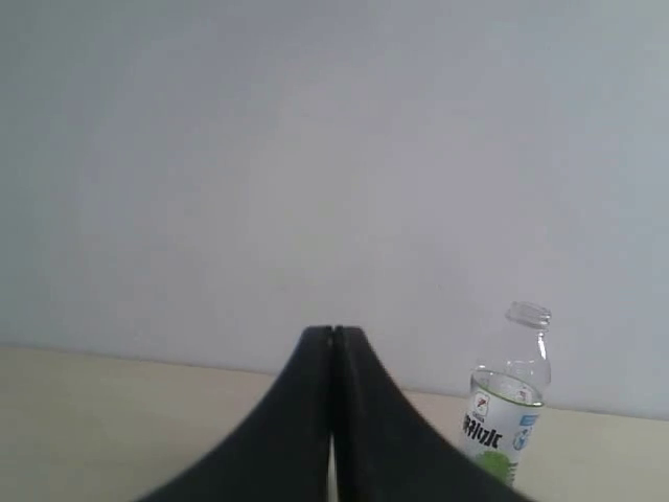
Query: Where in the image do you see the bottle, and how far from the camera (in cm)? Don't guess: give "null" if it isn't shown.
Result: (504, 414), 47.5 centimeters
